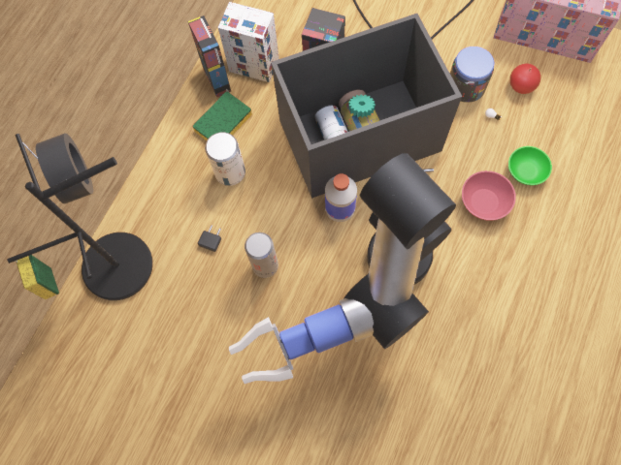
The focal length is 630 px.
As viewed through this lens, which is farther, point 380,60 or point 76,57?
point 76,57

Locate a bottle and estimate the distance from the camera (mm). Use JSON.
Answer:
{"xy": [341, 198], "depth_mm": 1217}

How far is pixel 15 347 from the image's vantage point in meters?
1.881

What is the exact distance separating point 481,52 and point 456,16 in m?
0.189

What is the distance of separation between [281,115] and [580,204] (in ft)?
2.126

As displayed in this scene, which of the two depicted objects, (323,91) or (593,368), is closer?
(593,368)

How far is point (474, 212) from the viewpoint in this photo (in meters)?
1.303

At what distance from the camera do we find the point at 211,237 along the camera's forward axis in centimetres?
129.5

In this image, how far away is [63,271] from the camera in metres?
1.957

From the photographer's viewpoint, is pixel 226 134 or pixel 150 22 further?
pixel 150 22

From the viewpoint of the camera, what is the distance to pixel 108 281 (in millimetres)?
1273

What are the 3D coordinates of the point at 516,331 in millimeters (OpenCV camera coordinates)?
(400, 193, 1229)

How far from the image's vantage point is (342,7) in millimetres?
1499

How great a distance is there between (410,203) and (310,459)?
54.2 cm

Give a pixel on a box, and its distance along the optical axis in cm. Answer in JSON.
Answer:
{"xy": [248, 41], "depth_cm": 130.8}

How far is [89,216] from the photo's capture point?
2.016 meters

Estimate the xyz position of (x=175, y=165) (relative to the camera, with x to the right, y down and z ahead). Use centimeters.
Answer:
(-29.3, -14.6, 137.2)

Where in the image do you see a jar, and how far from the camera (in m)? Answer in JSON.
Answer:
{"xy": [473, 73], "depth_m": 1.318}

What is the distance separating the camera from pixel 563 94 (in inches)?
55.23

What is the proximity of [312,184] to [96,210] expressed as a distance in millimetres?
1018
